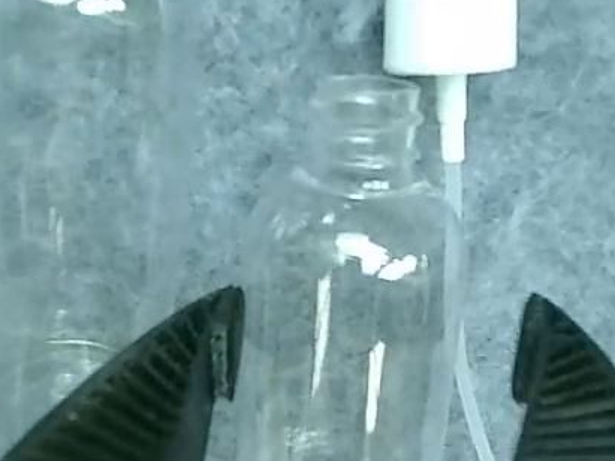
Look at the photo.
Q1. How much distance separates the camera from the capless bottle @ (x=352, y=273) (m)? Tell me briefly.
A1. The capless bottle @ (x=352, y=273) lies at roughly 0.146 m from the camera.

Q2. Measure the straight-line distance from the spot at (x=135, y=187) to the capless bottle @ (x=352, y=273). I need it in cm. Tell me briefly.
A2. Between the spot at (x=135, y=187) and the capless bottle @ (x=352, y=273), the distance is 5.0 cm.

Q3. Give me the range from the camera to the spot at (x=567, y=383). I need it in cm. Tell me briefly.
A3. The z-distance from the camera to the spot at (x=567, y=383) is 10.1 cm.

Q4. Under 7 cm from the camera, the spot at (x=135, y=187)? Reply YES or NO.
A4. NO.

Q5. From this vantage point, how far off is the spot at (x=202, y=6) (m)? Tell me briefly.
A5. The estimated depth of the spot at (x=202, y=6) from the camera is 0.127 m.

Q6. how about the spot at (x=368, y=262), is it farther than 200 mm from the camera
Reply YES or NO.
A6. NO.

